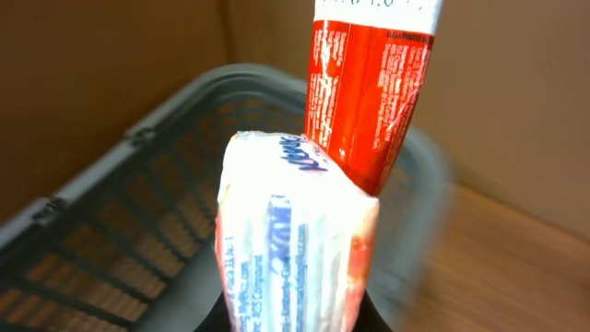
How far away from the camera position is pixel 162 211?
1.240ft

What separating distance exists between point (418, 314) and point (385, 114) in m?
0.49

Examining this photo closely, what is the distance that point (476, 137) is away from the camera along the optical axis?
1.679 ft

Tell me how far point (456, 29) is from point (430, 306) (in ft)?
1.37

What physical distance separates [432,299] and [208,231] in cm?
37.9

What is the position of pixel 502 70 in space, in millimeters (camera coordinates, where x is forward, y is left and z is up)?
(413, -289, 135)

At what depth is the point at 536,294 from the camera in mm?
483

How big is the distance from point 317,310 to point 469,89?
19.71 inches

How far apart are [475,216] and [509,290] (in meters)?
0.14

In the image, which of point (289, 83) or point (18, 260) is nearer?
point (18, 260)

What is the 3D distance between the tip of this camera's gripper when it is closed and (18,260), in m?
0.29

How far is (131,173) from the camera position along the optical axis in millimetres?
312

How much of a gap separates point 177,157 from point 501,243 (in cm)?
56.4

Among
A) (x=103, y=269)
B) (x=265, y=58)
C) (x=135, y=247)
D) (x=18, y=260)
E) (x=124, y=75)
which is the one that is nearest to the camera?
(x=18, y=260)

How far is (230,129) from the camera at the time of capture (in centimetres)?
41.7

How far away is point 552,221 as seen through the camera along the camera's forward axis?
546 millimetres

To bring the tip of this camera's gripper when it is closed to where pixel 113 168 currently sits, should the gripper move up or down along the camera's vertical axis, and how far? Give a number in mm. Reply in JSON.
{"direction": "up", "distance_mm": 32}

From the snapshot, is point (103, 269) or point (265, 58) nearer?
point (103, 269)

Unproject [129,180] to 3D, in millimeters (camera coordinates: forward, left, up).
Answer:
(313, 175, -14)

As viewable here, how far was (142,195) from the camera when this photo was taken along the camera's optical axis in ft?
1.11

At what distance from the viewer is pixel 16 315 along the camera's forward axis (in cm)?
27.0

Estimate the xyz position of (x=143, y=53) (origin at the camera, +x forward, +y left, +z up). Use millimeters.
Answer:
(455, 233, 173)

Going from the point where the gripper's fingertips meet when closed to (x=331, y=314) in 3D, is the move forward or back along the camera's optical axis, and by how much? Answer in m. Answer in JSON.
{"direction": "back", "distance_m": 0.037}

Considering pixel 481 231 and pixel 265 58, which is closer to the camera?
pixel 481 231

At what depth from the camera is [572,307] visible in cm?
47.2

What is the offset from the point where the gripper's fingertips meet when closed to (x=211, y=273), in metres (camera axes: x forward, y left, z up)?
(0.386, 0.135, -0.138)

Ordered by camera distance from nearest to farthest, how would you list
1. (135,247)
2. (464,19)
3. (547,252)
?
(135,247) < (464,19) < (547,252)
